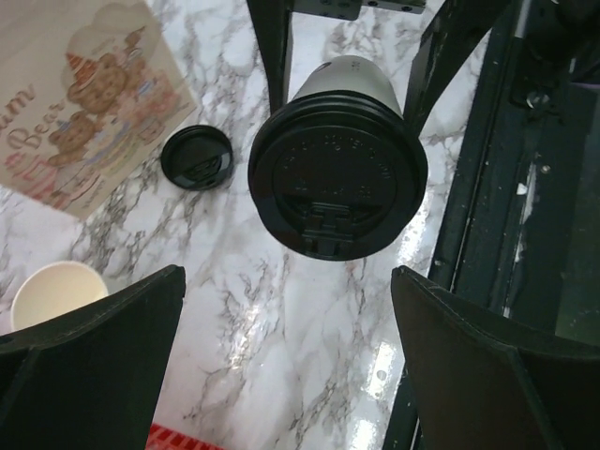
Would a 2in slot accommodate the black lid at (197, 157) widthwise?
A) No
B) Yes
A
The black lid at (197, 157) or the cup at (63, 286): which one is farther away from the camera?
A) the black lid
B) the cup
A
